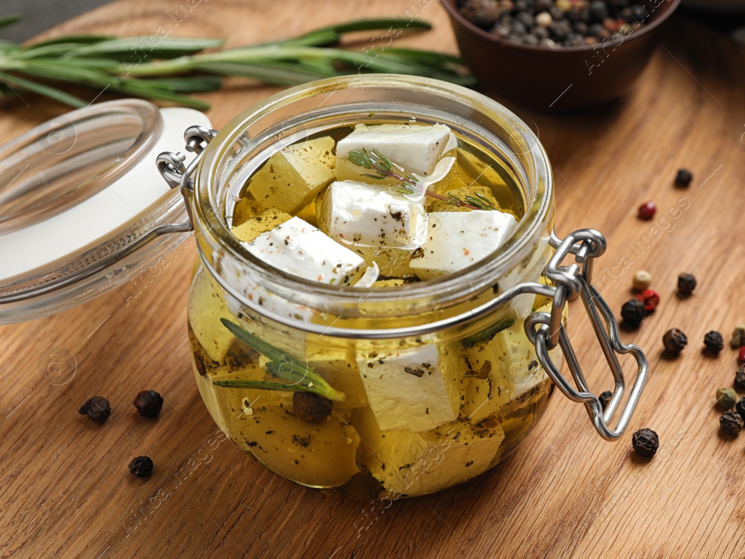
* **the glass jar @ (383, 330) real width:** 9 cm
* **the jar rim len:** 8 cm
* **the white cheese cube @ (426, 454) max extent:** 3 cm
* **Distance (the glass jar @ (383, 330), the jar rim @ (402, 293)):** 1 cm
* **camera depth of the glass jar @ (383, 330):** 26 cm
